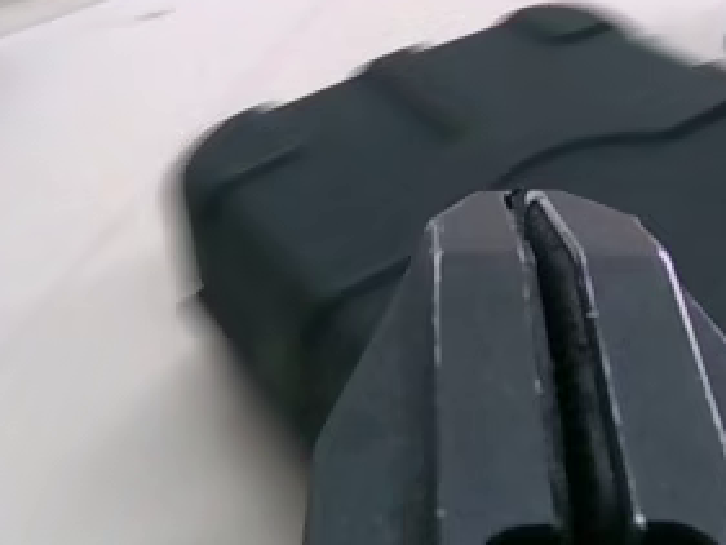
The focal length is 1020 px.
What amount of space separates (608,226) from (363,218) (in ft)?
0.470

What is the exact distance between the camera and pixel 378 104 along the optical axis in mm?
255

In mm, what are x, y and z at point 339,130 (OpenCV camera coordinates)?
(-5, -34, 248)

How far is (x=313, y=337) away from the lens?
0.675 ft

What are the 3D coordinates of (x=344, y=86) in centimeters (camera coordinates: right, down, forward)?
(-0.4, -4.7, 26.3)

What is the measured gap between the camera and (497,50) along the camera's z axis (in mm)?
275

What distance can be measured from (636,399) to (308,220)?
6.48 inches

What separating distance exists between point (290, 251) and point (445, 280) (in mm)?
145

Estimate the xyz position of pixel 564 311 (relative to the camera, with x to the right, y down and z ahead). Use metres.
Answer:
(0.014, 0.003, 0.072)

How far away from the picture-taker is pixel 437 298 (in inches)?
2.81

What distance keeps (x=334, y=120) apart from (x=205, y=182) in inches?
1.36

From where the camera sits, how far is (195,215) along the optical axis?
0.835 feet

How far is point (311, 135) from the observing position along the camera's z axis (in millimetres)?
248

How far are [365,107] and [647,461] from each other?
203 mm

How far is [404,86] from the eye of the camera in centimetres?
26.1

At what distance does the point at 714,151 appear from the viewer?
23.5 centimetres

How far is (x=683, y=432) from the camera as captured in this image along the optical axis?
2.39 inches
